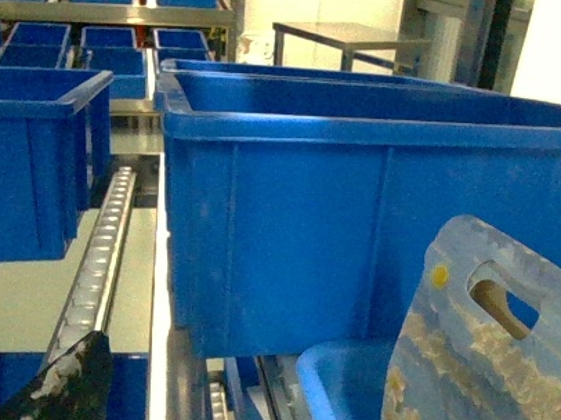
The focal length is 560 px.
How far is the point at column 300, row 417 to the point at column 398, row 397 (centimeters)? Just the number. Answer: 9.7
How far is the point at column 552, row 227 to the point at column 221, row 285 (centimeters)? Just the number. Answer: 25.2
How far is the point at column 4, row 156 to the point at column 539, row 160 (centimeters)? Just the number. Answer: 49.2
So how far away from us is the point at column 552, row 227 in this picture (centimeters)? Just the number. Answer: 41.4
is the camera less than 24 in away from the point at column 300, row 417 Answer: Yep.
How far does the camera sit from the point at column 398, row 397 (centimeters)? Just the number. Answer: 29.6
